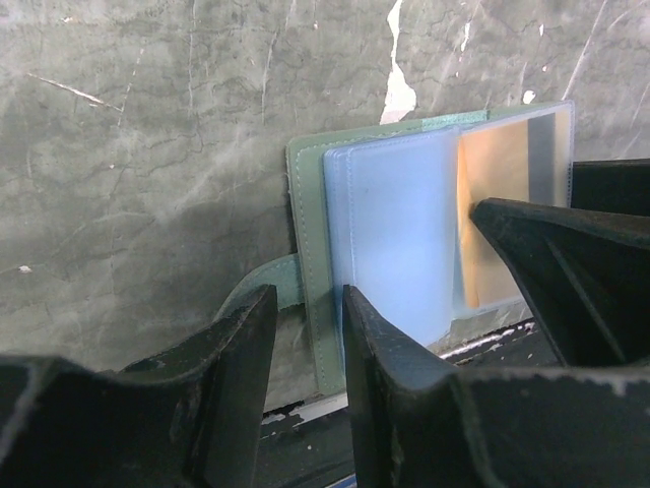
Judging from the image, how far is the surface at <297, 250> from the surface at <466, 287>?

90 millimeters.

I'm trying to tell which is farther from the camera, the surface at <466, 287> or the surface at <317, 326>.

The surface at <466, 287>.

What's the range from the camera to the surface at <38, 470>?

31 millimeters.

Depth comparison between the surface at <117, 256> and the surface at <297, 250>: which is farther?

The surface at <297, 250>.

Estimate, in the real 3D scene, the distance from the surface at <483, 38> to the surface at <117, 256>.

165 millimeters.

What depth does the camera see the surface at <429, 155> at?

158 millimeters.

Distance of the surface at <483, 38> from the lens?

166 millimeters.

